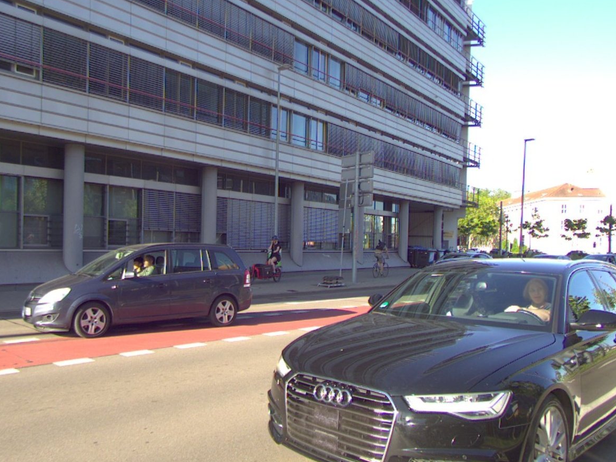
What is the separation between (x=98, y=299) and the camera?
28.0 feet

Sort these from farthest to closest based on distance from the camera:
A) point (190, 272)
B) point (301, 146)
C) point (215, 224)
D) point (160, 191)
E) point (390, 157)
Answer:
1. point (390, 157)
2. point (301, 146)
3. point (215, 224)
4. point (160, 191)
5. point (190, 272)

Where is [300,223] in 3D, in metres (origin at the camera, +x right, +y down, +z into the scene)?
(-0.42, -0.34, 25.12)

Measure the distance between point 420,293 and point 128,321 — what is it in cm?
600

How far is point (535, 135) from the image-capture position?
122ft

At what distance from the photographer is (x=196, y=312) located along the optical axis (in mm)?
9806

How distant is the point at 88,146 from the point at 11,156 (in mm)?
2409

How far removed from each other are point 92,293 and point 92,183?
954 cm

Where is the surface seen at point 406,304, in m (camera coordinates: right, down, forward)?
(0.91, 0.67, 5.12)

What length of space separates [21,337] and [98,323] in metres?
1.25

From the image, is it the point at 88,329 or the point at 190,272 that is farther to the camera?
the point at 190,272

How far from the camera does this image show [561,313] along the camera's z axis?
13.3 ft

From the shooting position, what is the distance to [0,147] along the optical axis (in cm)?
1416

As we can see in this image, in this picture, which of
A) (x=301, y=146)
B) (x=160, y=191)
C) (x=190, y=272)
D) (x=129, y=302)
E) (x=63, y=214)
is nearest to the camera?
(x=129, y=302)

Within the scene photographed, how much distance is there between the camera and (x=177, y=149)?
1820 centimetres

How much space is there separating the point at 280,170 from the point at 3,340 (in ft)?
53.8

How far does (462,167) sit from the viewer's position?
46.4 metres

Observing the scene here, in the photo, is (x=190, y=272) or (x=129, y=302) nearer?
(x=129, y=302)

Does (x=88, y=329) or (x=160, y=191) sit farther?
(x=160, y=191)

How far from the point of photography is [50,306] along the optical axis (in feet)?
26.8

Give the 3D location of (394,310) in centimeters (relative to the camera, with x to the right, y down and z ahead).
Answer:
(72, 65, 458)

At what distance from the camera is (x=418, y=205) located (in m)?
42.8

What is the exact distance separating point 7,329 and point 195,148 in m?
11.1
